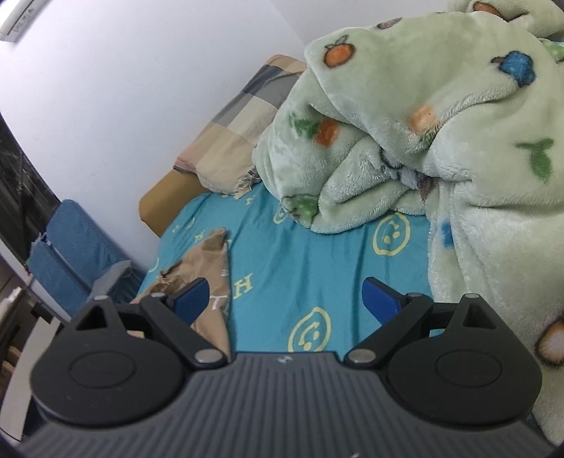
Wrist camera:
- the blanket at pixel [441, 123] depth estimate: 21.2 cm.
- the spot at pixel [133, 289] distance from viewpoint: 117.9 cm.
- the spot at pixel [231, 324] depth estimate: 41.0 cm.
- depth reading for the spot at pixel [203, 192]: 110.5 cm.
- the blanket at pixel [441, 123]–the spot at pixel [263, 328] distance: 35.9 cm.
